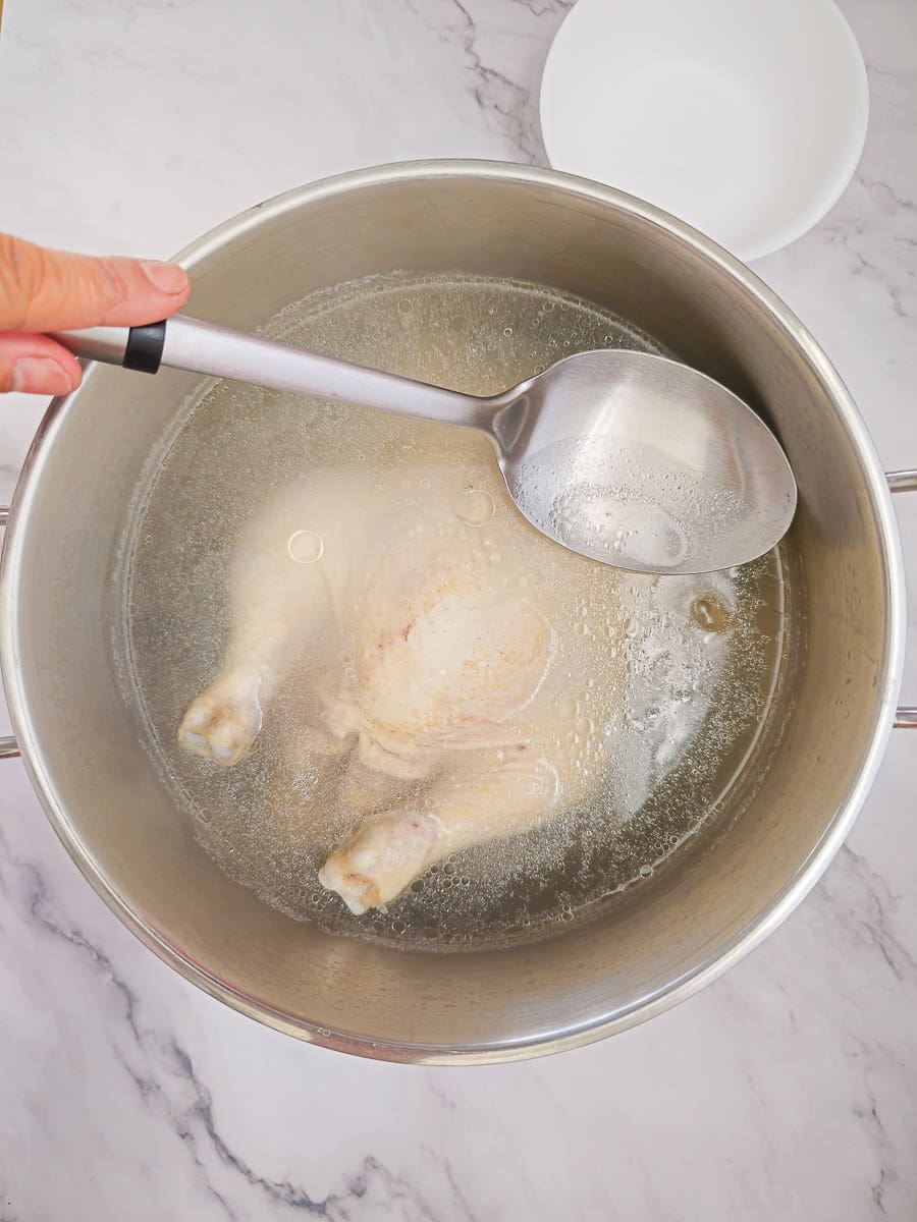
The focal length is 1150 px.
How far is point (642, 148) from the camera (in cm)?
47.5
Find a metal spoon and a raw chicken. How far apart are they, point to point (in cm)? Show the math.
Metal spoon: at (549, 442), depth ≈ 41.1 cm
Raw chicken: at (424, 665), depth ≈ 42.6 cm
Difference in the image plane ≈ 9.2 cm
Depth difference = 42.6 - 41.1 = 1.5 cm
Straight-line distance = sqrt(difference in the image plane^2 + depth difference^2) = sqrt(9.2^2 + 1.5^2) = 9.3 cm
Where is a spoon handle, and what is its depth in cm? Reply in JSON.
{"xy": [271, 369], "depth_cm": 35.3}
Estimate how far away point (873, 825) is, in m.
0.473
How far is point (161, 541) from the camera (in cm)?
44.8
